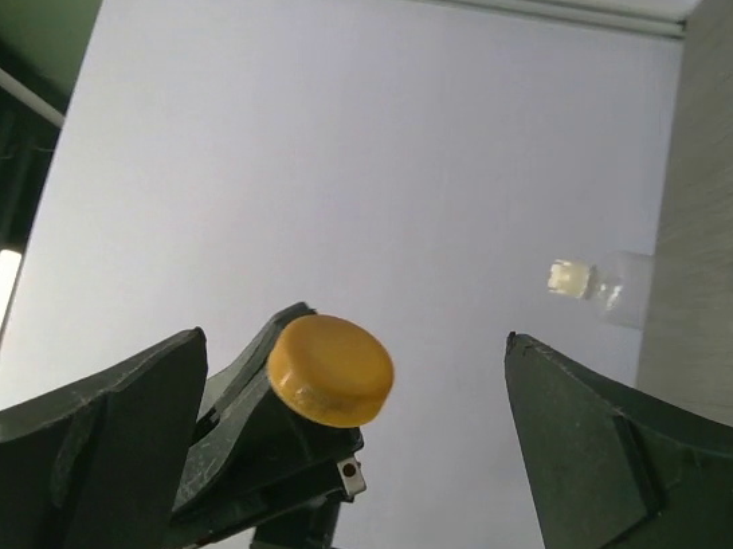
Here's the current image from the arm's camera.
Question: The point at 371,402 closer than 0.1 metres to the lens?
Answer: nope

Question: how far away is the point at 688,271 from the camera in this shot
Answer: 637 millimetres

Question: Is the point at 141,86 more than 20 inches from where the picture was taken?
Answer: yep

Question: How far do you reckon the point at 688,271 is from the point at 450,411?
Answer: 360 millimetres

